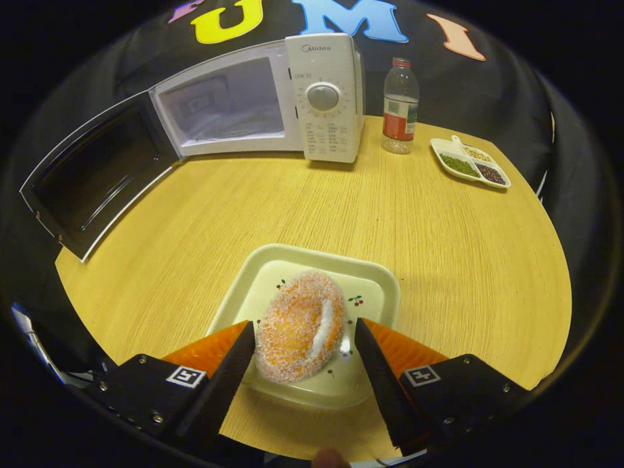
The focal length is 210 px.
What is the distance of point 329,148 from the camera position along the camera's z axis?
26.8 centimetres

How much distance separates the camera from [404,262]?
189 millimetres

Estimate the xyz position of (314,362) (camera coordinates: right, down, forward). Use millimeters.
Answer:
(3, 102, 120)

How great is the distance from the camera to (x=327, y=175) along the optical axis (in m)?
0.29

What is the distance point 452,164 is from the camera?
275mm

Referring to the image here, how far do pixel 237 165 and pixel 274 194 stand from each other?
0.448ft

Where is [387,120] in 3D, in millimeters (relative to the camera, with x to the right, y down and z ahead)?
(128, -216, 283)

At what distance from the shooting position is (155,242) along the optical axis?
0.24 metres

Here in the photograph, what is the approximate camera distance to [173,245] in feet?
0.77

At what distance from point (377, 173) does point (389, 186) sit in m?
0.04

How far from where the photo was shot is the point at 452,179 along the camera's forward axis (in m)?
0.27

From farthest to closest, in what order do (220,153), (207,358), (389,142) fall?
(220,153)
(389,142)
(207,358)

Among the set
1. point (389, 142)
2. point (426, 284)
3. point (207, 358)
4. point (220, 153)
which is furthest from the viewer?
point (220, 153)

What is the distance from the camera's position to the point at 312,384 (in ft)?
0.40

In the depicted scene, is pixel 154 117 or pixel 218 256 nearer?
pixel 218 256

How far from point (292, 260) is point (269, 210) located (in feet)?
0.31

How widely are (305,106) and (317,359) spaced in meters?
0.30

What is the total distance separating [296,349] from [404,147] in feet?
1.20

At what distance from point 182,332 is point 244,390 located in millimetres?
92

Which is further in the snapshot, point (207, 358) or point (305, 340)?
point (305, 340)

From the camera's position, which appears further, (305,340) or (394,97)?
(394,97)

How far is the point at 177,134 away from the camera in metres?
0.34

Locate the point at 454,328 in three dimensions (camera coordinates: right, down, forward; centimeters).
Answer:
(12.9, 9.5, 13.6)
